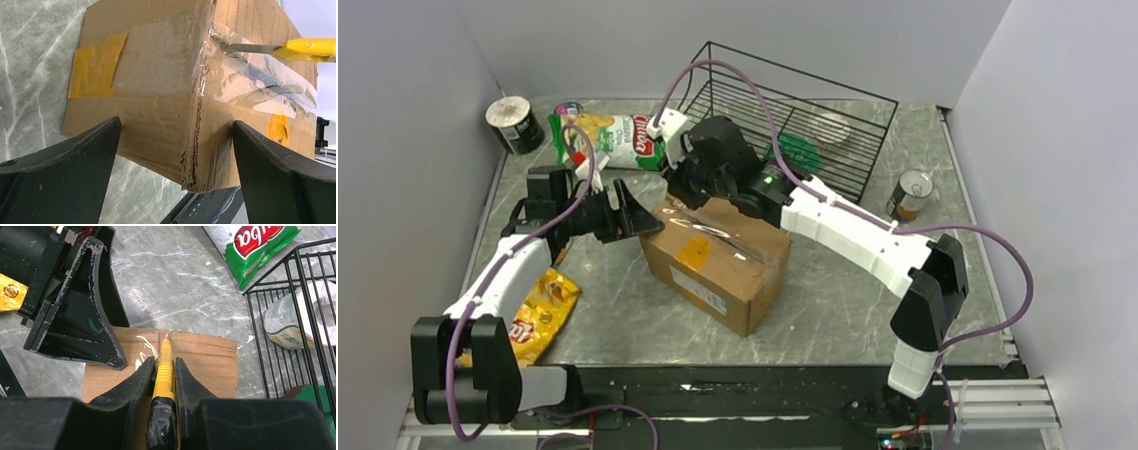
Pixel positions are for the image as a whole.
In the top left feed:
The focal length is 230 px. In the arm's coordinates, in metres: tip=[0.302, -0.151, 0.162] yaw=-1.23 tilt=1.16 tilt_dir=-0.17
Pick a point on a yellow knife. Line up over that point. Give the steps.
Yellow knife: pixel (328, 48)
Going straight down, the gripper lands at: (175, 123)
Error right in the picture ≈ 0.016 m
Error up in the picture ≈ 0.039 m
Picture right, in the arm's axes = (cos(yaw), sin(yaw)) = (cos(-1.23), sin(-1.23)) = (0.334, -0.942)
Picture up, in the arm's axes = (-sin(yaw), cos(yaw)) = (0.942, 0.334)
Move = error right × picture right + error up × picture up = 0.016 × (0.334, -0.942) + 0.039 × (0.942, 0.334) = (0.042, -0.002) m
New position = tip + move = (0.302, -0.151) + (0.042, -0.002) = (0.344, -0.153) m
Distance to move = √(0.042² + (-0.002)²) = 0.042 m
Lined up before moving (within 0.02 m)? 0.042 ≥ 0.02, so no
